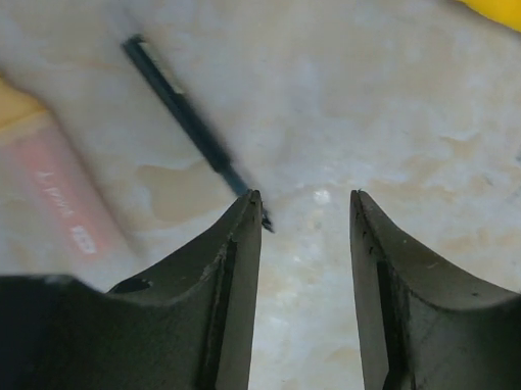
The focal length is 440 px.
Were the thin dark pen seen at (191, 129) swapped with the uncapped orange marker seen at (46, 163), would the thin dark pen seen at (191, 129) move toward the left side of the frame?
yes

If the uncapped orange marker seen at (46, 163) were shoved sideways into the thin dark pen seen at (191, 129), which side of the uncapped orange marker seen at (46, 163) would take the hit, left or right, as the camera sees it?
right

